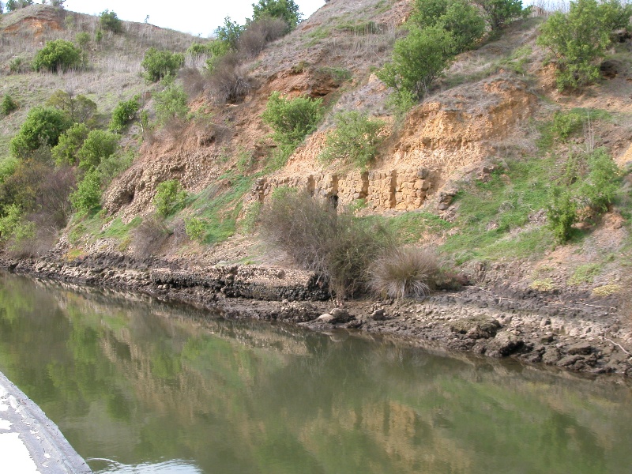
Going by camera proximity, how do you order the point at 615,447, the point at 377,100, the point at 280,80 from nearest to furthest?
1. the point at 615,447
2. the point at 377,100
3. the point at 280,80

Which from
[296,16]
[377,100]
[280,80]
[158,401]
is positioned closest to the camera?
[158,401]

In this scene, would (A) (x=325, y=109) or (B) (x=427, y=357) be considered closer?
(B) (x=427, y=357)

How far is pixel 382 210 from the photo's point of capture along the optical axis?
2127cm

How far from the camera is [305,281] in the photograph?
1844 centimetres

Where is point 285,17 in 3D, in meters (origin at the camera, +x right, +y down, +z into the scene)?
(-2.18, -15.69, 43.03)

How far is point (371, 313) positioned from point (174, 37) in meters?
60.4

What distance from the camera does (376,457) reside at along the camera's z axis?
868 centimetres

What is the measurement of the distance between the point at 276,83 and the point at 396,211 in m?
14.2

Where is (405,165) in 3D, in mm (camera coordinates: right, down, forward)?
(3251, -2593, 21797)

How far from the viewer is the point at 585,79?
2159cm

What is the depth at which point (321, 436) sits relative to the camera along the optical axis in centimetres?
962

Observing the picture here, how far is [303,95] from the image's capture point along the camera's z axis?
29734mm

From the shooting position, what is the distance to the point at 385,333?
1584 cm

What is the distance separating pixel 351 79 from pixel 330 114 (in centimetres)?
415

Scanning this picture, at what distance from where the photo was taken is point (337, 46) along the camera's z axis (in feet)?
109

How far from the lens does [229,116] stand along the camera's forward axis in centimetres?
3222

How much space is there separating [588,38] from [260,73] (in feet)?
57.5

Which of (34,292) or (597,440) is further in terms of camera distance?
(34,292)

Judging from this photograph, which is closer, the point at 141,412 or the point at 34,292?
the point at 141,412

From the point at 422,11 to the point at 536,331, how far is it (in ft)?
61.7

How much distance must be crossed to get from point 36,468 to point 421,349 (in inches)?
399

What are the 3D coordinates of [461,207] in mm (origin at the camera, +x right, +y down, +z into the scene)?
(4694, -954, 19359)
